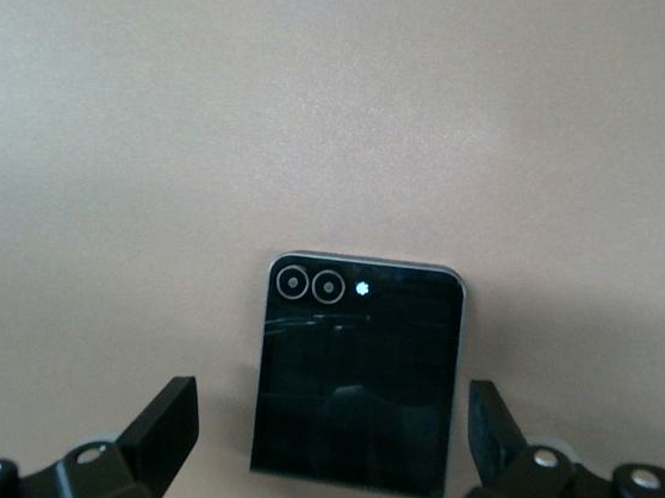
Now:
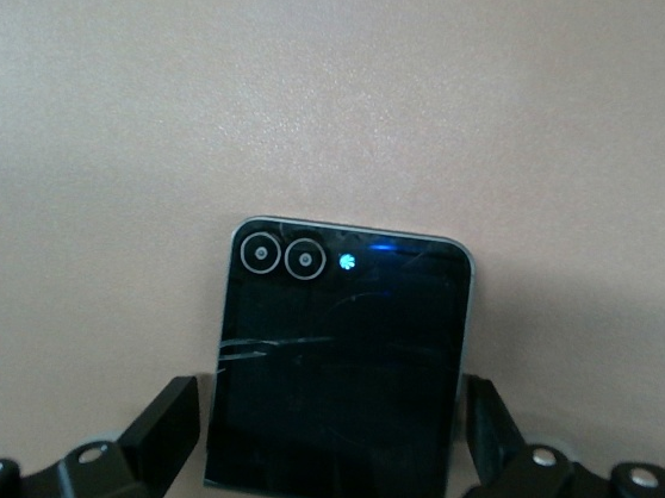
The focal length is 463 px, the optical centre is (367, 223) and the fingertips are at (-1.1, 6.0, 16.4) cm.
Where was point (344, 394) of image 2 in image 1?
[362, 396]
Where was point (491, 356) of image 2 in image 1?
[489, 357]
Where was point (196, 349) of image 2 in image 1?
[238, 361]
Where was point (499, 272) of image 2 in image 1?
[491, 292]
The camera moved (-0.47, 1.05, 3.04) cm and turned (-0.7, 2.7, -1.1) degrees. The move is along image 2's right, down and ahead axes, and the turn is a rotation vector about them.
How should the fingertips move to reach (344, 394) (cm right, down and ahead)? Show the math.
In image 1: (362, 396)
Lens distortion: small
Without the rotation = (362, 396) rotated by (0.7, -2.7, 1.1) degrees = (337, 390)
Shift in x = 337 - 344 = -7 px, too small to triangulate
Estimated depth ≈ 13.9 cm
Right of the camera = (x - centre x) · depth / focal length = (344 - 367) · 13.9 / 463 = -0.7 cm
Down from the camera = (y - centre y) · depth / focal length = (394 - 223) · 13.9 / 463 = 5.1 cm
From the fingertips = (right, down, depth) - fingertips = (-0.7, 5.1, 13.9) - (-1.1, 6.0, 16.4) = (0.4, -0.9, -2.5) cm
Between the fingers? maybe
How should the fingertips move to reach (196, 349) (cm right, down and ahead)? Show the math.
In image 1: (238, 361)
Lens distortion: small
Without the rotation = (238, 361) rotated by (0.7, -2.7, 1.1) degrees = (212, 354)
Shift in x = 212 - 196 = 16 px
Pixels from centre = 212 - 367 = -155 px
Depth = (focal length · move right - pixels from centre · move ahead) / shift = (463 · (-0.47) - (-155) · 3.04) / 16 = (-217.61 - (-471.2)) / 16 = 253.59 / 16 = 15.8 cm
Right of the camera = (x - centre x) · depth / focal length = (196 - 367) · 15.8 / 463 = -5.8 cm
Down from the camera = (y - centre y) · depth / focal length = (349 - 223) · 15.8 / 463 = 4.3 cm
From the fingertips = (right, down, depth) - fingertips = (-5.8, 4.3, 15.8) - (-1.1, 6.0, 16.4) = (-4.7, -1.7, -0.6) cm
Between the fingers? maybe
